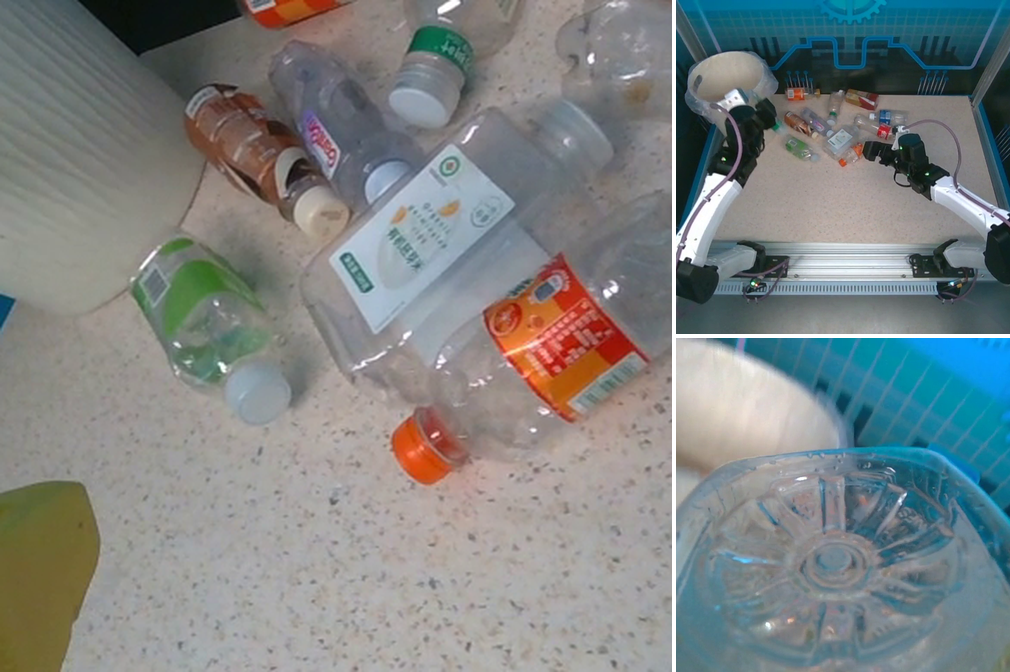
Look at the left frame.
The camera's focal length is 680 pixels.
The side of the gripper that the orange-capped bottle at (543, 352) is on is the right.
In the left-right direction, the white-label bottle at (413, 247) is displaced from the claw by 0.3cm to the left.
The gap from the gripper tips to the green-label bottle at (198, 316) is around 30.9cm.
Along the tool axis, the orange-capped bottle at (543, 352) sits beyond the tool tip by 14.9cm.
